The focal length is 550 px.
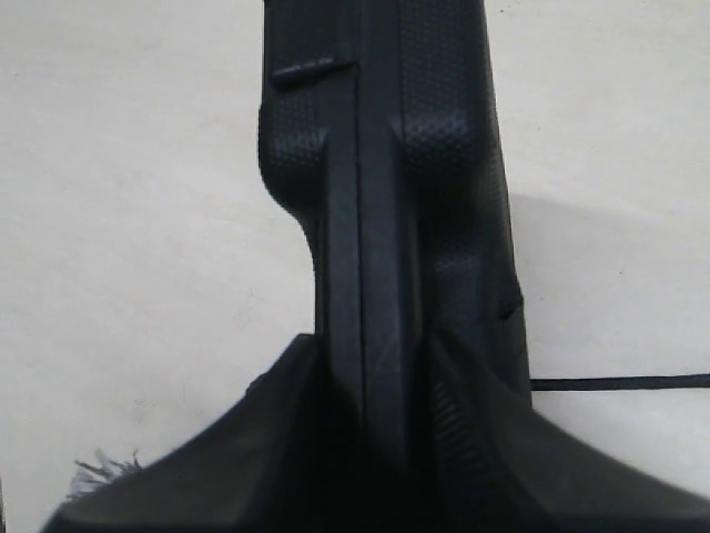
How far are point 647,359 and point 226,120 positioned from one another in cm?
30.8

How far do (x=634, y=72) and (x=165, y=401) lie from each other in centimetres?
34.5

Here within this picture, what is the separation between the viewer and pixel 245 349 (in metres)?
0.344

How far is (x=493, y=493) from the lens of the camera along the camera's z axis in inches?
2.67

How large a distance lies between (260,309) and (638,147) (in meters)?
0.241

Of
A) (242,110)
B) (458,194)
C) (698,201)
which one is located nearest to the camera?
(458,194)

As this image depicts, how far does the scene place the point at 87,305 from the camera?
390mm

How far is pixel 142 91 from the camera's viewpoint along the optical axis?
437 millimetres

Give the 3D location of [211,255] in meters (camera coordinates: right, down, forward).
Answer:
(-0.097, 0.009, 0.371)

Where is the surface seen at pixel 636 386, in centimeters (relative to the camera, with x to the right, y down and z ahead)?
(14.0, 7.2, 27.3)

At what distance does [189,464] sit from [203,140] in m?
0.362

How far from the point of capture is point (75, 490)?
13.60 inches

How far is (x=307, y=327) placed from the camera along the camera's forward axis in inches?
13.08

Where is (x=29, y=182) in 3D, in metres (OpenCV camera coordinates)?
(-0.261, -0.048, 0.444)

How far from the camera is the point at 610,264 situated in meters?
0.295

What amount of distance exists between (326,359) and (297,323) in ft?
0.782

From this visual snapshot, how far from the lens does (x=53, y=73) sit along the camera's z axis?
47.7 cm

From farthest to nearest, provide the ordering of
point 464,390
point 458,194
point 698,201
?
point 698,201 > point 458,194 > point 464,390

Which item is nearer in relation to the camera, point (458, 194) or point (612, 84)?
point (458, 194)

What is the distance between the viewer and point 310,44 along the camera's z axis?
0.388 feet

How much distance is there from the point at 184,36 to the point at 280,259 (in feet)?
0.708

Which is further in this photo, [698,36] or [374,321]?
[698,36]

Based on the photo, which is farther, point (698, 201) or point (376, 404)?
point (698, 201)
